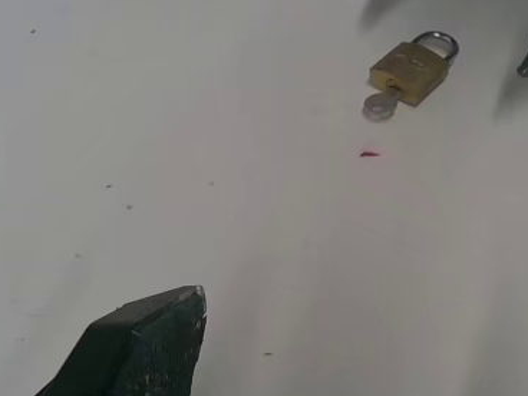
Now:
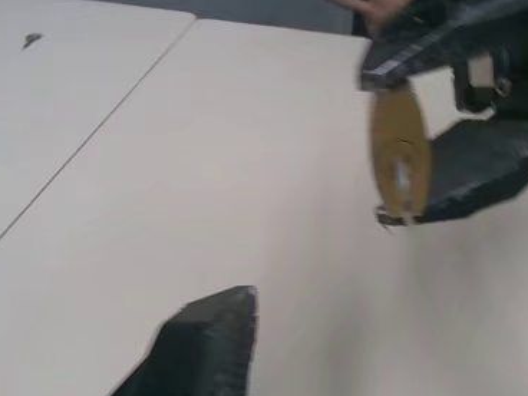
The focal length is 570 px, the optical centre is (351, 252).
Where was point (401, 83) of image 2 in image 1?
moved
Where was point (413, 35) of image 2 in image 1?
moved
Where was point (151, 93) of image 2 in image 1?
out of view
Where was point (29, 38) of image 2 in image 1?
out of view
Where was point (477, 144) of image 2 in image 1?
moved
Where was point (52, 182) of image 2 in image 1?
out of view
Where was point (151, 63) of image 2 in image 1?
out of view
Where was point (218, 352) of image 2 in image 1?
on the gripper
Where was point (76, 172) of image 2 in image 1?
out of view
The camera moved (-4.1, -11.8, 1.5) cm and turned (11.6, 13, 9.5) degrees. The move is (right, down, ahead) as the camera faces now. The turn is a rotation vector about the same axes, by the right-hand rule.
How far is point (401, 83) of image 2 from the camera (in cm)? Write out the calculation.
In image 1: it moved, so can't triangulate
Depth by eye ~ 11.9 cm
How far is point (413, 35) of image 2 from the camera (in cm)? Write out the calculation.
In image 1: it moved, so can't triangulate
Depth by eye ~ 12.4 cm
